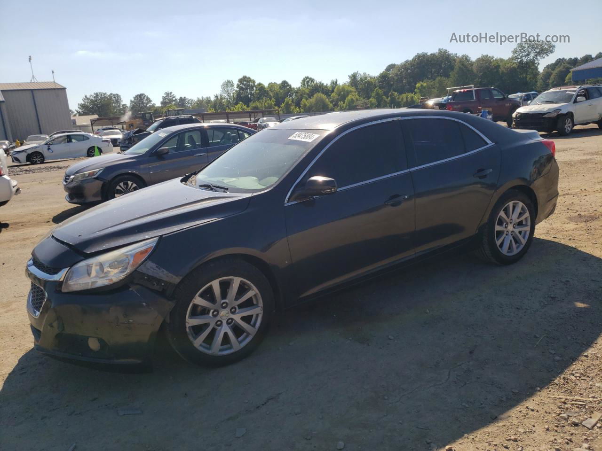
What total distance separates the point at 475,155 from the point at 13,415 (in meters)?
4.38

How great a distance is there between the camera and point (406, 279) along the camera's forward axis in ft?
16.1

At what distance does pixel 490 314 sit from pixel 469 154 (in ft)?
5.18

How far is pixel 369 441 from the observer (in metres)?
2.64

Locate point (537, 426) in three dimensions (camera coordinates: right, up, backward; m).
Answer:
(1.35, -1.15, -2.68)

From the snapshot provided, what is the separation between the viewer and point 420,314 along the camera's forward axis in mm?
4129

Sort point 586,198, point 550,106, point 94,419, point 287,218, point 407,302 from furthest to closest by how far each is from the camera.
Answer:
point 550,106, point 586,198, point 407,302, point 287,218, point 94,419

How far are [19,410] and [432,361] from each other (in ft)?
9.32

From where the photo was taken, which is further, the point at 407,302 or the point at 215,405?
the point at 407,302

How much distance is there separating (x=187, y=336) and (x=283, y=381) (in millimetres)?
736

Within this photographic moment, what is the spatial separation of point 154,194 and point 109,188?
17.2 ft

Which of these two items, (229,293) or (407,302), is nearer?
(229,293)

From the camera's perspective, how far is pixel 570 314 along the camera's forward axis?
3.93 meters

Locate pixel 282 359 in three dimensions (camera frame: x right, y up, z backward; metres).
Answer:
(-0.14, -1.01, -3.55)

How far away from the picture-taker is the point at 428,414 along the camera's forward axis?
111 inches

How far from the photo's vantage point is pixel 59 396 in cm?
326

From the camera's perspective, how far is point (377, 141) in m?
4.21

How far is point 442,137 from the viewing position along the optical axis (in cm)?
456

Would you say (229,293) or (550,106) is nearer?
(229,293)

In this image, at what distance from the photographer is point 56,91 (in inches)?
2643

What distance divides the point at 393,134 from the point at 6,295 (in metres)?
4.40

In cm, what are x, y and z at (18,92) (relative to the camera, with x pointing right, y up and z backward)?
(-3909, 1839, -6506)

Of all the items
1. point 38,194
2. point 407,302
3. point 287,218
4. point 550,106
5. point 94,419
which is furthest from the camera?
point 550,106
